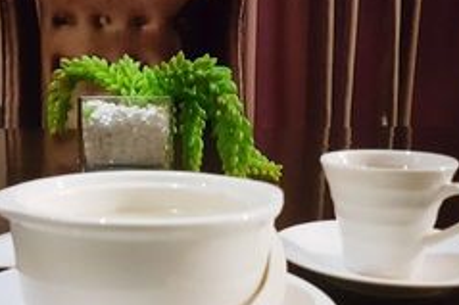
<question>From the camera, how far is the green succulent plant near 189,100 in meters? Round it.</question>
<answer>It's 0.70 m away.</answer>
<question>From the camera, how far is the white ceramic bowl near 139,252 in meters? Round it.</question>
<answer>It's 0.38 m away.</answer>
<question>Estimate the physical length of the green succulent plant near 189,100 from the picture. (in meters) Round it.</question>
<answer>I'd put the green succulent plant near 189,100 at 0.17 m.</answer>
